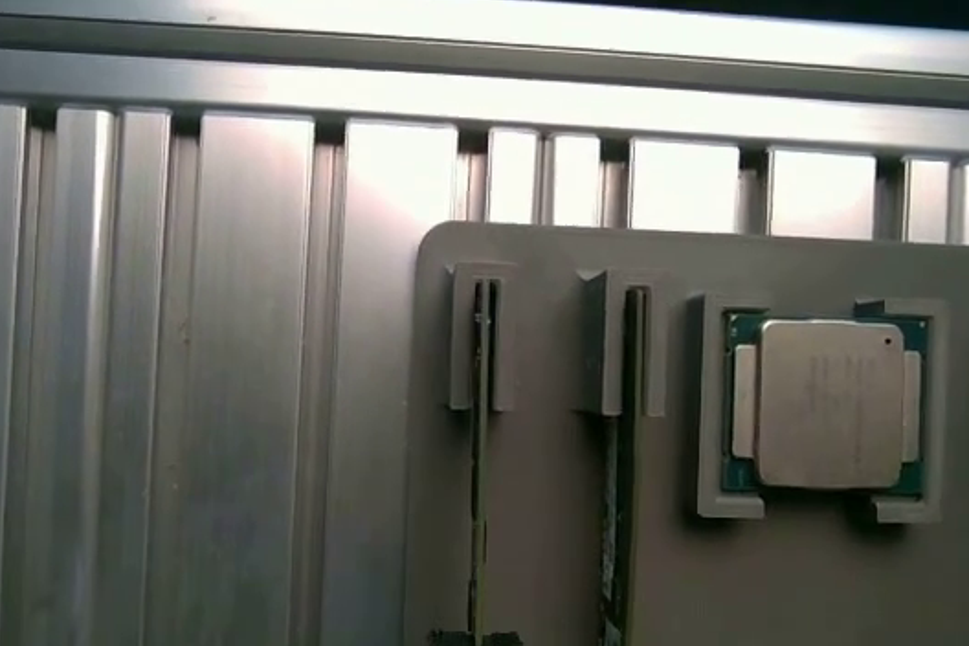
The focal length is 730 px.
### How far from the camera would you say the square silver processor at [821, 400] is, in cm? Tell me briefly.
In this image, the depth of the square silver processor at [821, 400] is roughly 18.6 cm.

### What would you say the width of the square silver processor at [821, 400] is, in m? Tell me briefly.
The estimated width of the square silver processor at [821, 400] is 0.039 m.

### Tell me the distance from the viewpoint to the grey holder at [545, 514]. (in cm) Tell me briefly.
The grey holder at [545, 514] sits 19.7 cm from the camera.

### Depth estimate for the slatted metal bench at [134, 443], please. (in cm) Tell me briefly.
Looking through the camera, the slatted metal bench at [134, 443] is about 19.6 cm away.

